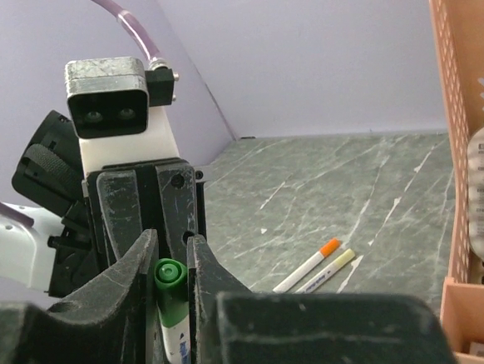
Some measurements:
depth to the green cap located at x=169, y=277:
13.1 centimetres
